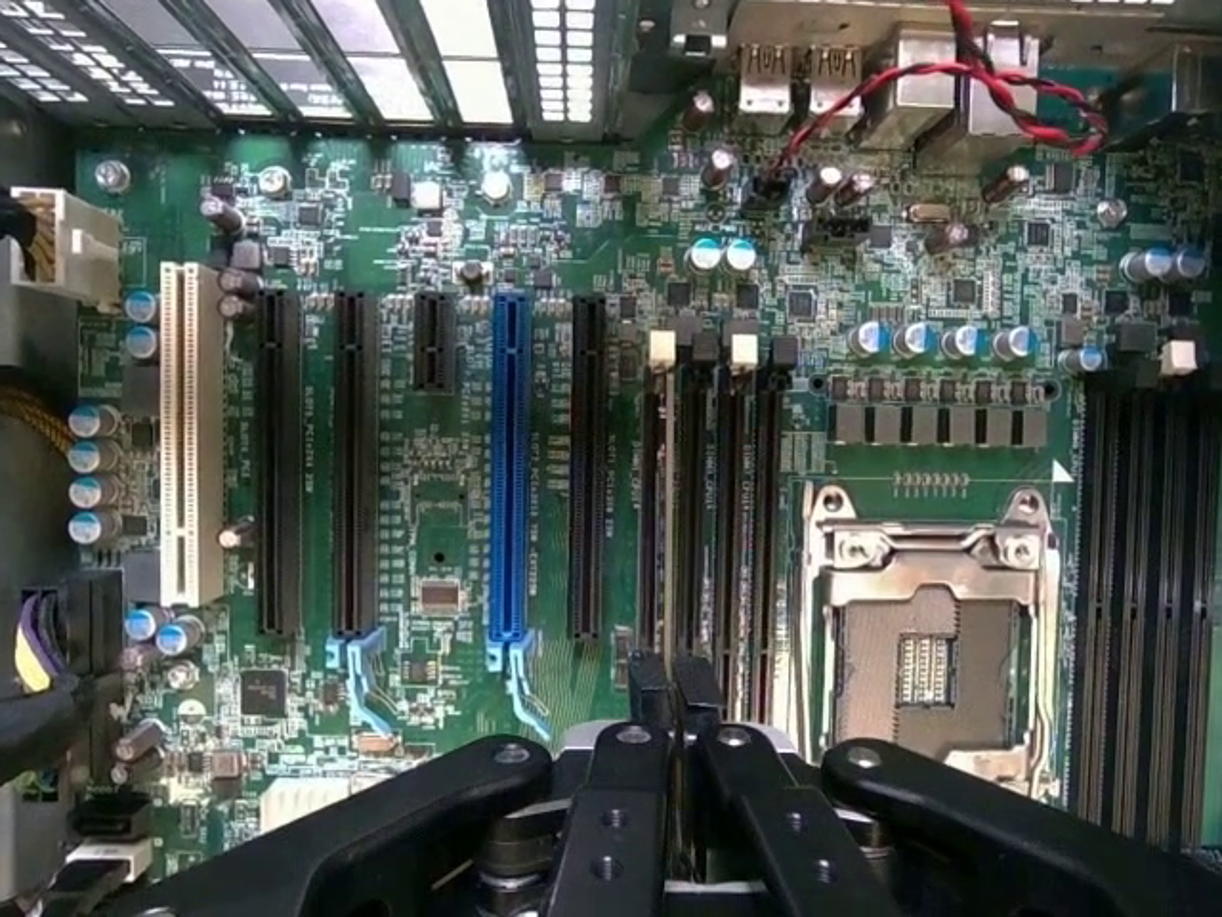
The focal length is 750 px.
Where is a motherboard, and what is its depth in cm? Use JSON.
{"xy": [631, 211], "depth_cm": 20.3}
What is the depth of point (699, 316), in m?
0.204
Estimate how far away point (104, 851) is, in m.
0.197
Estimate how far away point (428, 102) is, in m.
0.181
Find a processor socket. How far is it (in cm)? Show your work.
Position in the image: (927, 658)
Opposite edges: (823, 638), (1056, 643)
Span in pixels = sqrt((1056 - 823)^2 + (643 - 638)^2) = 233 px
True span: about 6.8 cm
Distance from the camera = focal length * true span / span in pixels = 750 * 6.8 / 233 = 21.9 cm
